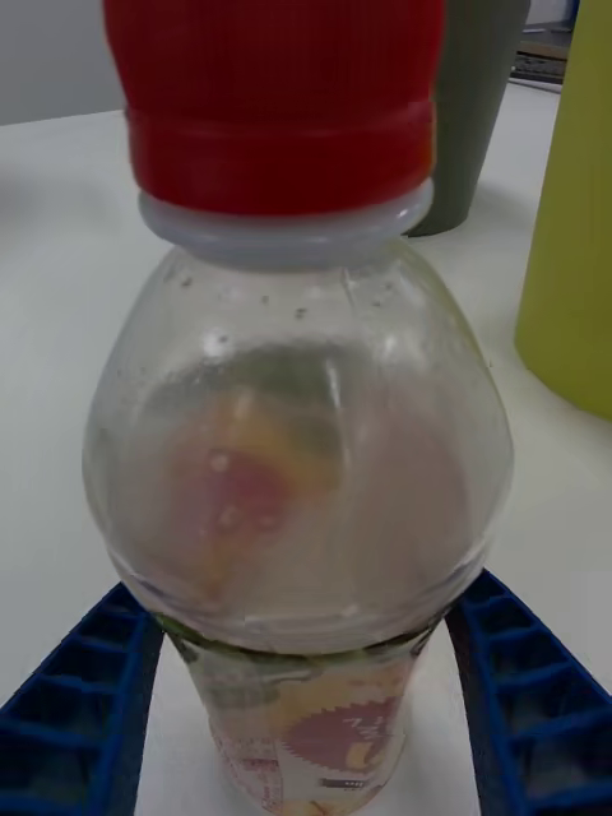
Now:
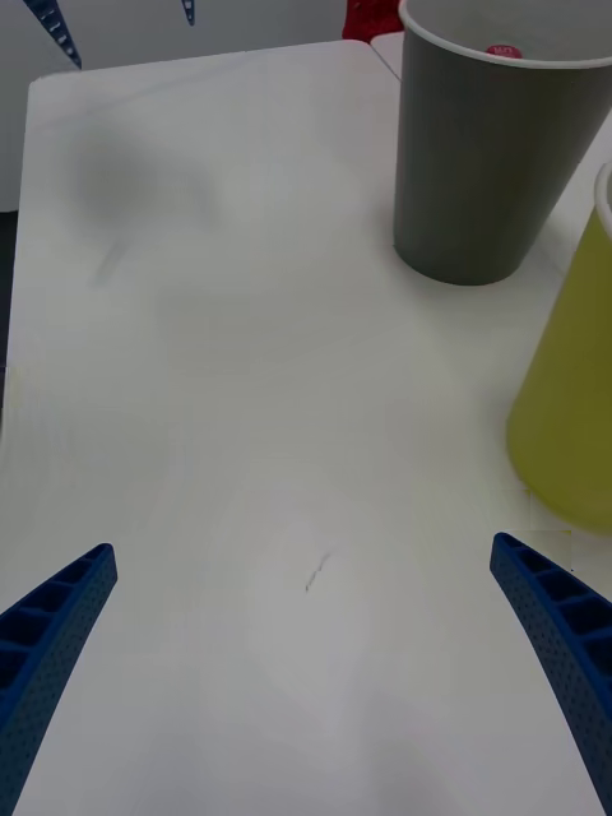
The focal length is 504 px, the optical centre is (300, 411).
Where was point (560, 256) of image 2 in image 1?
[504, 207]
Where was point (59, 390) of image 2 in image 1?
out of view
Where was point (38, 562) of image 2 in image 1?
out of view
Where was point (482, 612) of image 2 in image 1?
[587, 570]
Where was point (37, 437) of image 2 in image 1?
out of view
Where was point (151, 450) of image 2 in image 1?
[27, 448]
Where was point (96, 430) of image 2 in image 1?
out of view
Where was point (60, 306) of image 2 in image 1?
out of view
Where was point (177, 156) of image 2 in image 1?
[64, 179]
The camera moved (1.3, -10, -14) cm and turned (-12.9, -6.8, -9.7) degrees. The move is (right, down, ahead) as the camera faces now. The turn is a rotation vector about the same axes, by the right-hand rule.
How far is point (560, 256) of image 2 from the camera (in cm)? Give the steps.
Same point in image 1: (504, 207)
Lens distortion: small
Without the rotation = (504, 207) rotated by (12.9, 6.8, 9.7) degrees = (659, 92)
Disparity in y = 92 - 256 = -164 px
Pixels from centre = 92 - 411 = -319 px
Depth = (focal length * move down - pixels from centre * move ahead) / disparity = (504 * (-10) - (-319) * (-14)) / (-164) = (-5040 - 4466) / (-164) = -9506 / (-164) = 58.0 cm
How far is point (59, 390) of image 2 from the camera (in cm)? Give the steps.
Same point in image 1: out of view, so can't triangulate
Depth ~ 45.7 cm
